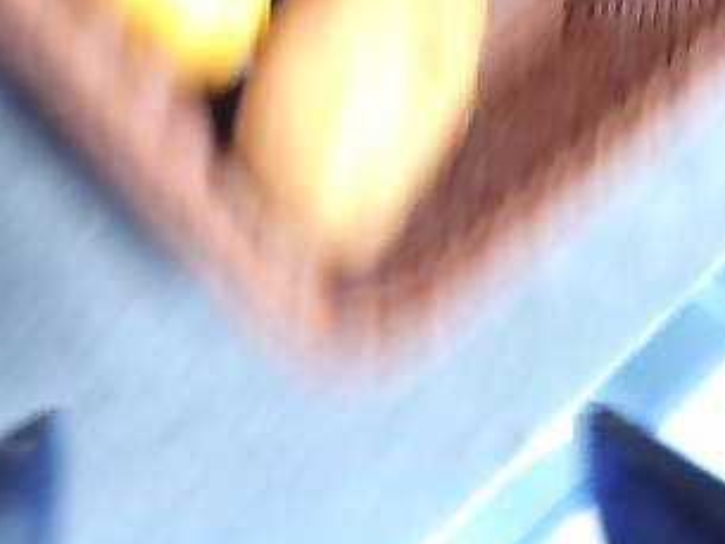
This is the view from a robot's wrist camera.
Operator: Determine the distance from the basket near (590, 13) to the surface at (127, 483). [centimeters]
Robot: Estimated: 23.1cm.
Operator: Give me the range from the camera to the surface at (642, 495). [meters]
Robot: About 0.096m.
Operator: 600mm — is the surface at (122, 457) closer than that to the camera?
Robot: Yep.
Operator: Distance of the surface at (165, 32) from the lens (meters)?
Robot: 0.288m.
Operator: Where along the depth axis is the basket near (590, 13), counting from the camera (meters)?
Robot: About 0.393m from the camera.
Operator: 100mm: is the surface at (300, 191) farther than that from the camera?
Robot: Yep.
